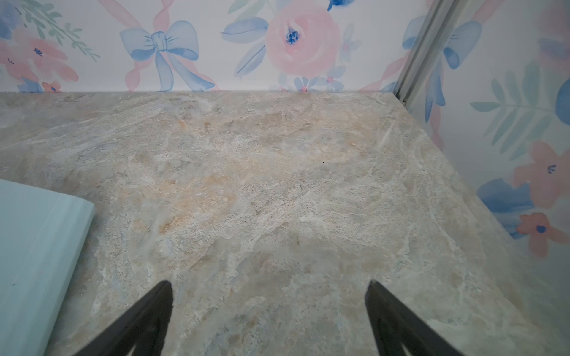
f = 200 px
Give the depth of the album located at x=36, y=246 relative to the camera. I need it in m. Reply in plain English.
The album located at x=36, y=246 has a depth from the camera of 0.177 meters.
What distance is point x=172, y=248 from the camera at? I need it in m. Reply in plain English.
Judging by eye, point x=172, y=248 is 0.209 meters from the camera.
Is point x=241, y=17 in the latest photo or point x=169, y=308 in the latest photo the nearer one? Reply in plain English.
Of point x=241, y=17 in the latest photo and point x=169, y=308 in the latest photo, the shallower in depth is point x=169, y=308 in the latest photo.
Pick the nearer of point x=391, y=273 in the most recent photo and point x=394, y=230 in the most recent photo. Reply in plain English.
Depth-wise, of point x=391, y=273 in the most recent photo and point x=394, y=230 in the most recent photo, the nearer is point x=391, y=273 in the most recent photo.
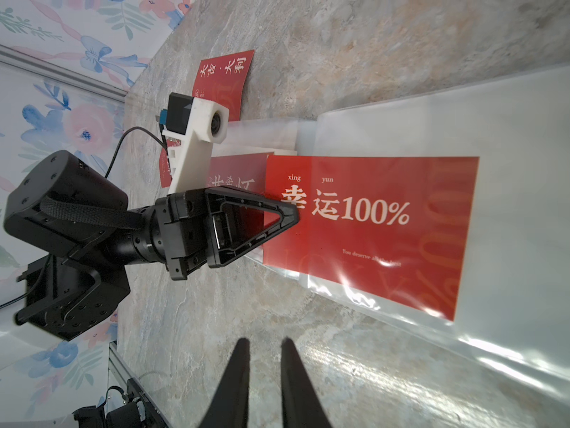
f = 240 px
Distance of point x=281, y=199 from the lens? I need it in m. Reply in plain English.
The camera's distance to point x=281, y=199 comes out to 0.233 meters.
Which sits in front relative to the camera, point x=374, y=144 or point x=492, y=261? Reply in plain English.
The nearer to the camera, of point x=374, y=144 and point x=492, y=261, is point x=492, y=261.
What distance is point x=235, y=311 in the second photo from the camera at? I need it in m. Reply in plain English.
Point x=235, y=311 in the second photo has a depth from the camera of 0.316 meters.
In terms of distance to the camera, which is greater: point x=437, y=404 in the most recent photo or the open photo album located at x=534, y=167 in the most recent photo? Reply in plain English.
Seen from the camera, of point x=437, y=404 in the most recent photo and the open photo album located at x=534, y=167 in the most recent photo the further one is point x=437, y=404 in the most recent photo.
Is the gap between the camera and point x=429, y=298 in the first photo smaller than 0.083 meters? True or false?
False.
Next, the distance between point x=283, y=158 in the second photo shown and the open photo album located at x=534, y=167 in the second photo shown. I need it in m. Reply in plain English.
From point x=283, y=158 in the second photo shown to the open photo album located at x=534, y=167 in the second photo shown it is 0.169 meters.
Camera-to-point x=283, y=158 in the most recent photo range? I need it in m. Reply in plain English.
The distance from the camera to point x=283, y=158 in the most recent photo is 0.234 meters.
